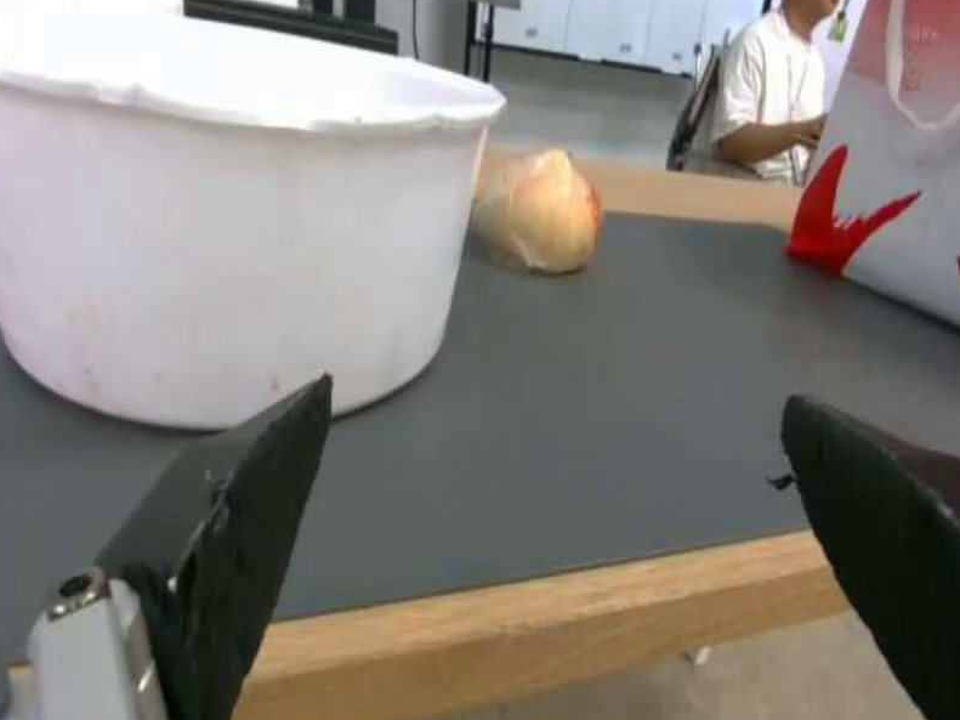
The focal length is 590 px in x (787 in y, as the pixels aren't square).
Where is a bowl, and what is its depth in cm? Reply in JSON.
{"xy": [205, 217], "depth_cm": 20.0}
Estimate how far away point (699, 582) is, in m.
0.22
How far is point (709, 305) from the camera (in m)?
0.44
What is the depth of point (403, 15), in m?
2.67
